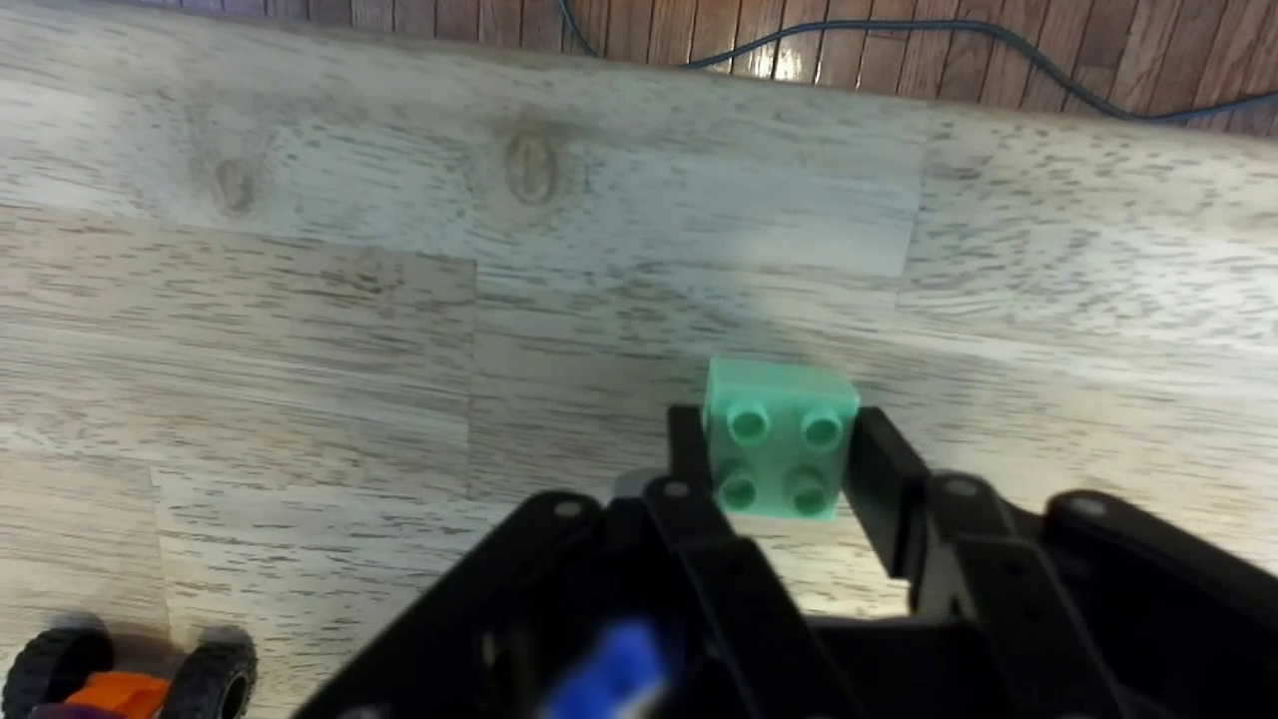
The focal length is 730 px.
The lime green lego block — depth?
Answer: Roughly 16.0 cm from the viewpoint.
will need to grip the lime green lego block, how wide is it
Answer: Approximately 3.1 cm.
